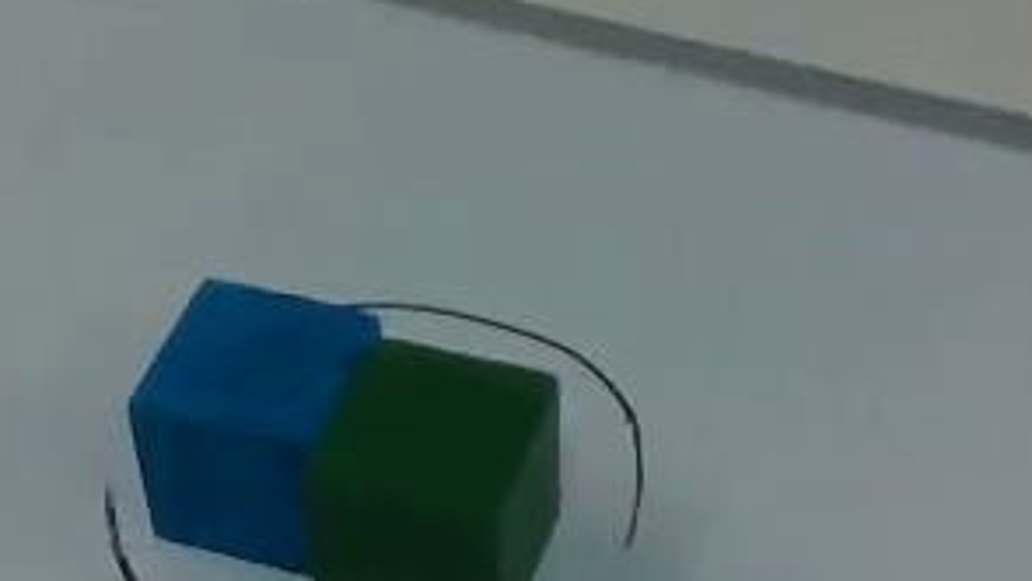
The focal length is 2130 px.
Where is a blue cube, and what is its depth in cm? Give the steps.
Pixel: (243, 425)
Opposite edges: (199, 546), (279, 296)
Size in the image = √((279 - 199)² + (546 - 296)²) = 262 px
Real size ≈ 6.6 cm
Distance from the camera = focal length × real size / size in the image = 2130 × 6.6 / 262 = 53.7 cm
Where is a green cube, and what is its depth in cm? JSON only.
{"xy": [432, 488], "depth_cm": 48.1}
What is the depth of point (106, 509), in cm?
56.1
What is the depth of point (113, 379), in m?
0.598
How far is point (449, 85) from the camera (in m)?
0.687
